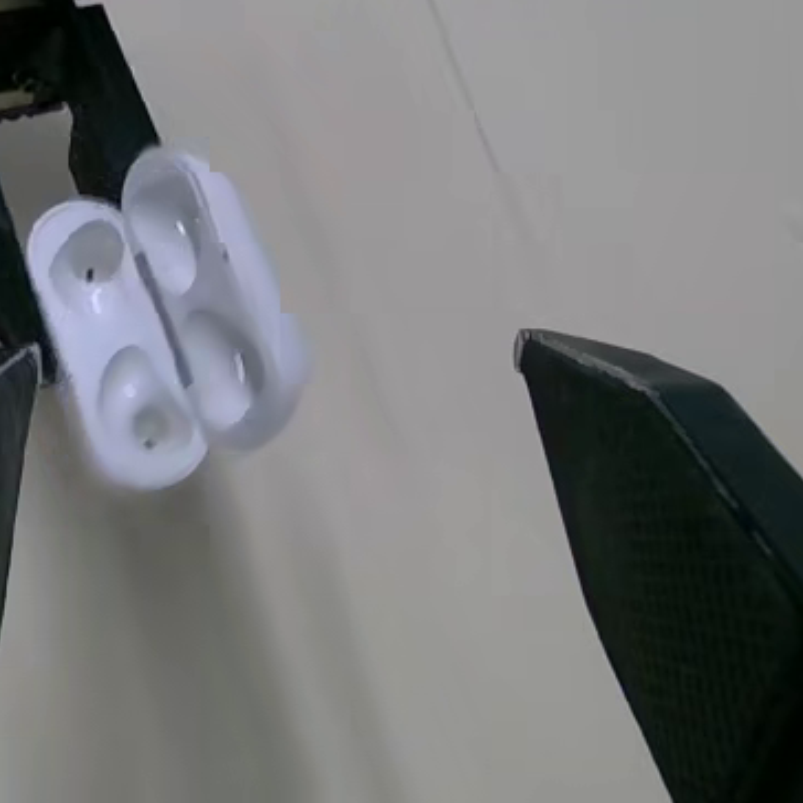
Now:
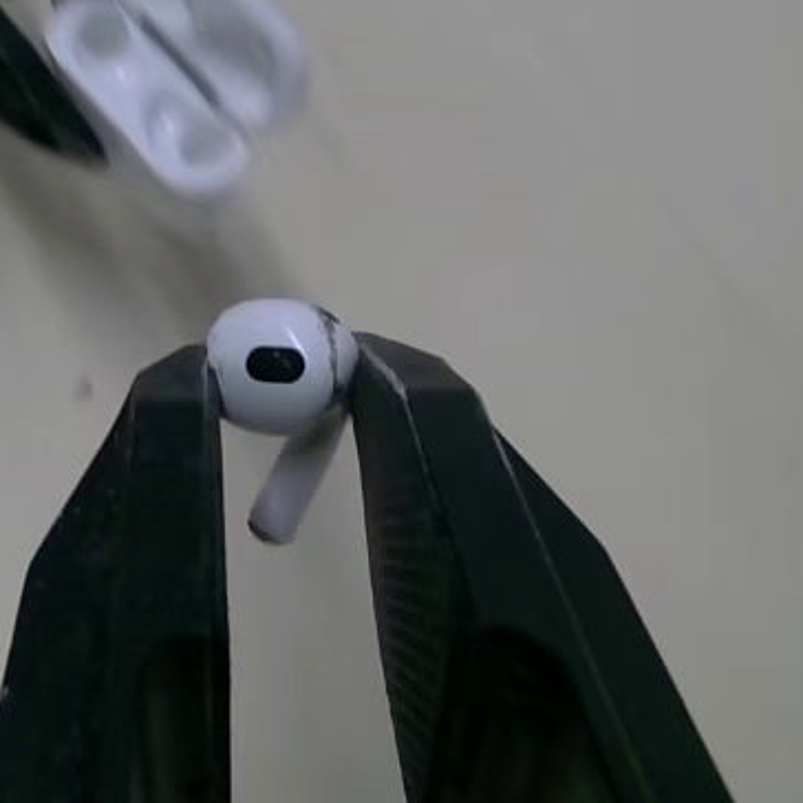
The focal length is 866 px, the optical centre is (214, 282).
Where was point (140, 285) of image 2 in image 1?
hidden
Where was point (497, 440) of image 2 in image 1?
on the gripper
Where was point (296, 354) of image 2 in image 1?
moved
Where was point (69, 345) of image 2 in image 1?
hidden
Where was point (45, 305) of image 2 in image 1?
hidden
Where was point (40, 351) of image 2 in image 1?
out of view
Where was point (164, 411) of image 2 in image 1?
on the gripper
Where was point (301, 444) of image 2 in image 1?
on the gripper
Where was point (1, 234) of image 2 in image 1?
out of view
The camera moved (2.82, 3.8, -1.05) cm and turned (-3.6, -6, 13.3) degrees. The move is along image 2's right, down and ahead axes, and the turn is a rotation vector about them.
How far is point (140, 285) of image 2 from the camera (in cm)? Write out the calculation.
In image 1: hidden, so can't triangulate
Depth by eye ≈ 28.1 cm
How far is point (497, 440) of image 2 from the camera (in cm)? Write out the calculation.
In image 1: it moves with the camera, so can't triangulate
Depth by eye ≈ 7.3 cm
